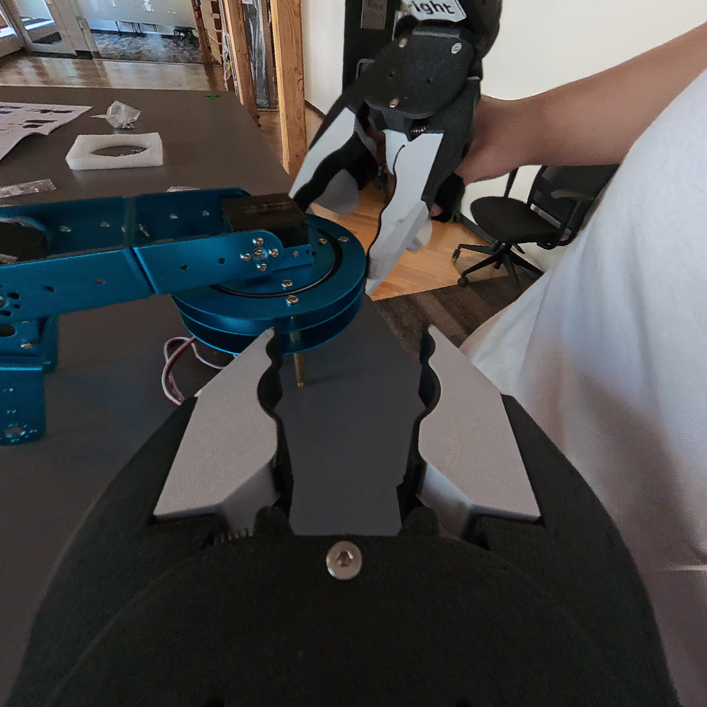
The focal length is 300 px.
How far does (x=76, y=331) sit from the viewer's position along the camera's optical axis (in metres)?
0.227

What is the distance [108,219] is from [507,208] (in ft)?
7.743

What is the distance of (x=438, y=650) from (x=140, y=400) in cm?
21.4

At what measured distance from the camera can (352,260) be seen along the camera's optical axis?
184 mm

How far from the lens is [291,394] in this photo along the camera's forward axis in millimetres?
206

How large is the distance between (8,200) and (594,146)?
61.2cm

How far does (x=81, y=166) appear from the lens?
1.376 ft

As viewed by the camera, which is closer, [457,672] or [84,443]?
[457,672]

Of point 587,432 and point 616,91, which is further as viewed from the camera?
point 616,91

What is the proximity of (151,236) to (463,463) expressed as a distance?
0.586 ft

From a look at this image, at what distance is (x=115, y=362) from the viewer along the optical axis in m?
0.211

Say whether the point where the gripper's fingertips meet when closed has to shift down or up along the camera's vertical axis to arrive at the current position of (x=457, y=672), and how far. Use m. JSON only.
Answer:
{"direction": "down", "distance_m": 0.056}

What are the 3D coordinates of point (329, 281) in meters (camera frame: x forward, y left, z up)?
(0.169, 0.014, 0.041)

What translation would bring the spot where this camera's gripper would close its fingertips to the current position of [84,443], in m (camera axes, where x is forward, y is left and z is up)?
(0.019, 0.156, -0.067)

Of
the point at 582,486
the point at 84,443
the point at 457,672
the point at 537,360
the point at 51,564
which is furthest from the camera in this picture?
the point at 537,360

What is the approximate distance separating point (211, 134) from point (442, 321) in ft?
5.071

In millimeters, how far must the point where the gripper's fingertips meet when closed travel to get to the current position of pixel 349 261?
52

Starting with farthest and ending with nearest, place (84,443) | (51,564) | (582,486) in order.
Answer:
(84,443), (51,564), (582,486)

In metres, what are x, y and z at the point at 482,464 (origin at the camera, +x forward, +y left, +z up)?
(0.070, -0.030, -0.026)

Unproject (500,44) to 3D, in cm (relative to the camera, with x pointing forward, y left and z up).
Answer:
(208.5, -103.4, 217.1)

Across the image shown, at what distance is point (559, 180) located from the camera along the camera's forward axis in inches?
74.00

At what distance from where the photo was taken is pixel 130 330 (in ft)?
0.761

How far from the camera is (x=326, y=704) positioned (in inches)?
1.46

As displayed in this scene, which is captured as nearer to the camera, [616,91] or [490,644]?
[490,644]

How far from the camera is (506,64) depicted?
208.8 cm

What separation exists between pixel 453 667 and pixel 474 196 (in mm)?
3159

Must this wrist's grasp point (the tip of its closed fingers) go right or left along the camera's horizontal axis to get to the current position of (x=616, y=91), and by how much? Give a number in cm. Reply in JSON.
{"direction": "right", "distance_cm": 19.7}
